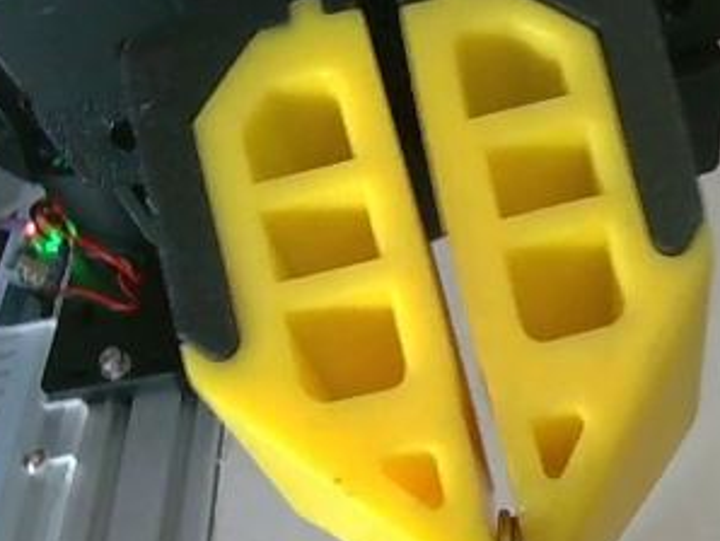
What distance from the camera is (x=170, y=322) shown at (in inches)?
16.95

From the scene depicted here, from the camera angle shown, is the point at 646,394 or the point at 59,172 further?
the point at 59,172

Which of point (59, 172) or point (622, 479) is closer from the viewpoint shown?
point (622, 479)

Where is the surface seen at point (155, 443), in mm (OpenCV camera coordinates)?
(-82, 71, 399)

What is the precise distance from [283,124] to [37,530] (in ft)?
1.056

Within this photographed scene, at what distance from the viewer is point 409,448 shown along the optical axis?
0.290 ft

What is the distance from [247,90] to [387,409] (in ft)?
0.123

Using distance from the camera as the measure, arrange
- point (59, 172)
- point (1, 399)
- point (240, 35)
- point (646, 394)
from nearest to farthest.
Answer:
point (646, 394)
point (240, 35)
point (59, 172)
point (1, 399)

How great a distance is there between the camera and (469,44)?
102 millimetres

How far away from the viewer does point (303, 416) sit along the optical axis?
0.298ft

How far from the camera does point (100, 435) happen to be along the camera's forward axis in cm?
40.7

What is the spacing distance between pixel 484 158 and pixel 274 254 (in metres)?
0.023

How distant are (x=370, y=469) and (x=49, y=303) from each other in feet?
1.352

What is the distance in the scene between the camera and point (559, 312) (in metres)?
0.097

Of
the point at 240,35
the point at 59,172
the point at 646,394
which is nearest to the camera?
the point at 646,394

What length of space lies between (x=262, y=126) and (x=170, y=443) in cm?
31.2

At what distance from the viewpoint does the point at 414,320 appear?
9.2 cm

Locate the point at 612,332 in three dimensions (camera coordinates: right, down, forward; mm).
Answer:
(24, 6, 88)

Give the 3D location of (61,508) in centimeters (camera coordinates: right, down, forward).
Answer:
(-11.6, 9.4, 38.6)

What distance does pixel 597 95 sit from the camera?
9.6 cm

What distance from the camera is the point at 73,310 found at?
45.2 centimetres
